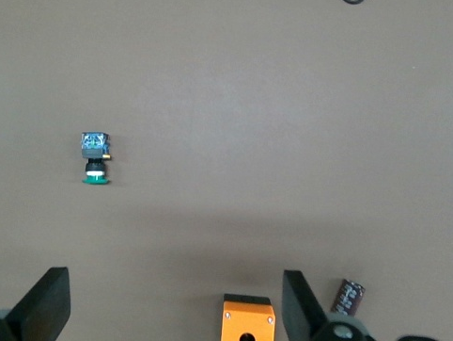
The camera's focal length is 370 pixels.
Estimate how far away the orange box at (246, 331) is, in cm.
50.5
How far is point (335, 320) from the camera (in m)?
0.112
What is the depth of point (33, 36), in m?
0.587
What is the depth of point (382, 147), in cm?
55.0
